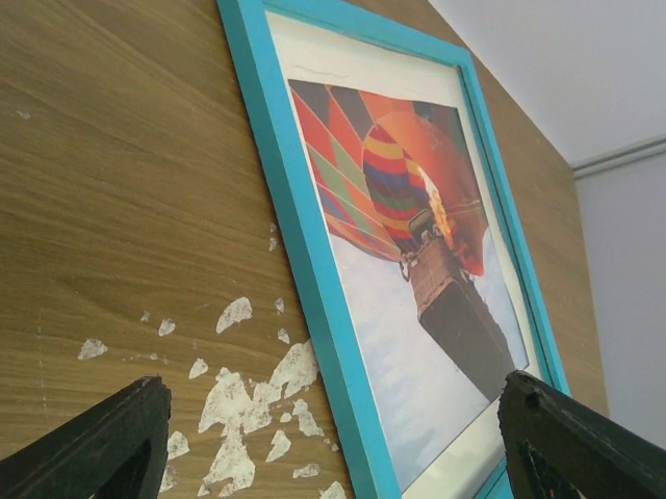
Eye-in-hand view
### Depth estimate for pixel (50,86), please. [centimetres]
That's 19.1 cm.

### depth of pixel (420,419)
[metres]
About 0.318 m.

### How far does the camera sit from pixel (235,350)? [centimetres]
Depth: 22.7 cm.

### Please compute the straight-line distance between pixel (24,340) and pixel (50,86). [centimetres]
Best guess: 11.7 cm.

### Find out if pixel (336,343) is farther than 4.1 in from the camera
yes

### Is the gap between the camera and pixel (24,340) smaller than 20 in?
yes

